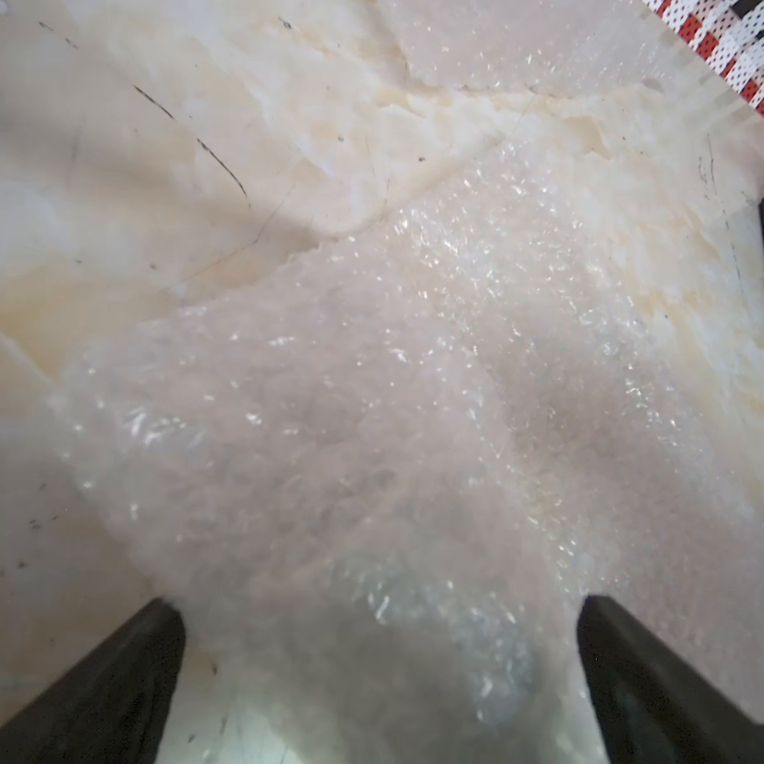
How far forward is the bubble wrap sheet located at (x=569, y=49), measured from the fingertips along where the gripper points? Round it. 28cm
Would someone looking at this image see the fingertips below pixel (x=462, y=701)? no
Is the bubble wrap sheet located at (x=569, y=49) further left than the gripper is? no
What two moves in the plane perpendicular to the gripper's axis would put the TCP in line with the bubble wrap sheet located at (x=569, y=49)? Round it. 13cm right; 14cm up
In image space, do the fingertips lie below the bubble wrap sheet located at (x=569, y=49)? yes
